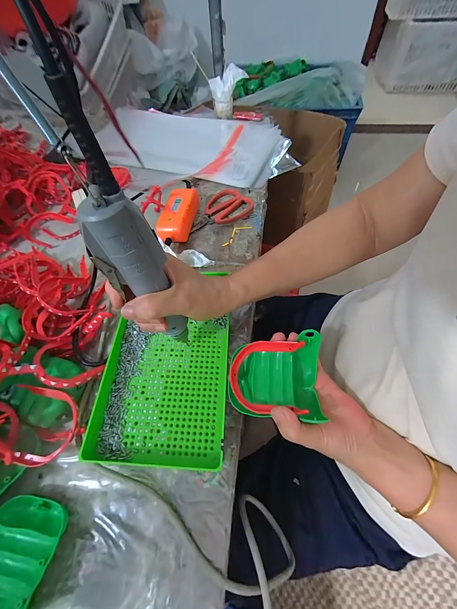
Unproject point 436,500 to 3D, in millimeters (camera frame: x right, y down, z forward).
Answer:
(186, 175, 227)

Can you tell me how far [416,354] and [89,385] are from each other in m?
0.359

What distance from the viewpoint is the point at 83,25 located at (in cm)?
151.5

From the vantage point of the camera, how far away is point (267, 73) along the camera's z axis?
174.0cm

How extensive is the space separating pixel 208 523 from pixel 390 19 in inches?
114.90

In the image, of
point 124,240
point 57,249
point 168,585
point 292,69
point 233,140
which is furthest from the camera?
point 292,69

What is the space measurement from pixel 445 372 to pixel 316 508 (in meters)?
0.293

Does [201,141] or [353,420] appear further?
[201,141]

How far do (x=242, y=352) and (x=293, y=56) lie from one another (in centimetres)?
231.4

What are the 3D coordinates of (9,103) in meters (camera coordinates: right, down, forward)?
(-1.062, -0.972, 1.228)

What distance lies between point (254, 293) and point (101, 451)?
0.243m

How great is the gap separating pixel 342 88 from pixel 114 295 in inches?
72.15

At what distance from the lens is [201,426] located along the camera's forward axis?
296 mm

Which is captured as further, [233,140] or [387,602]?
[233,140]

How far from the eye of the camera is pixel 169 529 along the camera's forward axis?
0.256 m

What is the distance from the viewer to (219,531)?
259 millimetres

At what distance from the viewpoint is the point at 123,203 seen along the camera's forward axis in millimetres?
164

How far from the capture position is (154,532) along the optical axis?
25.4 centimetres

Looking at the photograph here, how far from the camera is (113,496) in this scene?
273mm

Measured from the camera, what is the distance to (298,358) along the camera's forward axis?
0.290m

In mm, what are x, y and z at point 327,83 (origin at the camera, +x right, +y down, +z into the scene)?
(556, -1237, 1423)

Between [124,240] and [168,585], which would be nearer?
[124,240]

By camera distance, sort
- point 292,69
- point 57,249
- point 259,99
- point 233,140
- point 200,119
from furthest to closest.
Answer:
1. point 292,69
2. point 259,99
3. point 200,119
4. point 233,140
5. point 57,249
